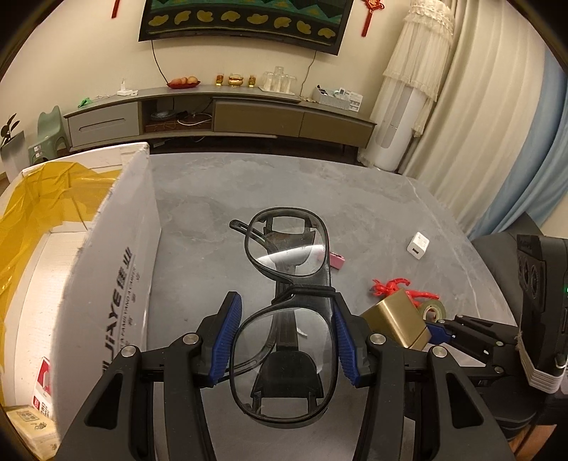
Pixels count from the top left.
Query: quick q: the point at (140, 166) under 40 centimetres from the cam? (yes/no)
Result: yes
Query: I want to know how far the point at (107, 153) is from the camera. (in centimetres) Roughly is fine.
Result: 16 centimetres
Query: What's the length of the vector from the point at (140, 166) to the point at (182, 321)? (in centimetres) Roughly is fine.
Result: 15 centimetres
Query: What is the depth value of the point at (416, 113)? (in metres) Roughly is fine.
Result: 1.26 metres
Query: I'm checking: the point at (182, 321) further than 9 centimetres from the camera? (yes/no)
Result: yes
